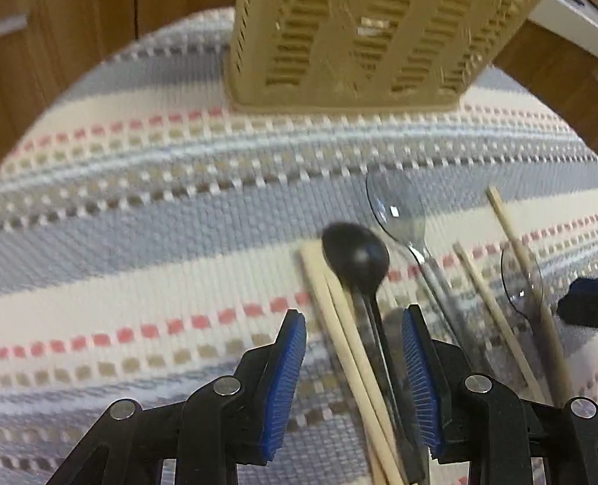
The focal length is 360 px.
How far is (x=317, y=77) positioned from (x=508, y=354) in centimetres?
20.6

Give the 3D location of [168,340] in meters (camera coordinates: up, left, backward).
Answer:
(-0.045, 0.062, -0.153)

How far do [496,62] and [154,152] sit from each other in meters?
0.477

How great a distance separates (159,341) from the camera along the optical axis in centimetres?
15.2

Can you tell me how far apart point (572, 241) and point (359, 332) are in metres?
0.211

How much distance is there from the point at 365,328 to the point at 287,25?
0.161 meters

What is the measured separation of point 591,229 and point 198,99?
1.138 ft

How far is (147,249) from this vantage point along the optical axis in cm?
16.8

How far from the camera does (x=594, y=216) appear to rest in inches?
10.00

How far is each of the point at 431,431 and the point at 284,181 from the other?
0.157 metres

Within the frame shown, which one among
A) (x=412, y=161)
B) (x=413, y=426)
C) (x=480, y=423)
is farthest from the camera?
(x=412, y=161)

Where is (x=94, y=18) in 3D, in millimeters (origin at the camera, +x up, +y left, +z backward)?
(196, 197, -234)

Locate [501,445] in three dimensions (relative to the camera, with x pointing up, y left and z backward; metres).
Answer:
(-0.040, -0.037, -0.051)

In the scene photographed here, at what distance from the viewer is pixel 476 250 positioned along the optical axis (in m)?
0.206

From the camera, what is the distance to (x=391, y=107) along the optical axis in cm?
23.5

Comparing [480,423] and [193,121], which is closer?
[480,423]

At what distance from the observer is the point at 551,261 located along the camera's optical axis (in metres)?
0.217

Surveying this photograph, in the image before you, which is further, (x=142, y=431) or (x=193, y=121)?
(x=193, y=121)

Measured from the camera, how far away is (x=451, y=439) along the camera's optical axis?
6.0 centimetres

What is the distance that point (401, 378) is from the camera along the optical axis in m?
0.162

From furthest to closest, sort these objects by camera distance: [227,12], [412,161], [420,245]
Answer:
[227,12] > [412,161] > [420,245]

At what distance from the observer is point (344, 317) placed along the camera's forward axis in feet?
0.560
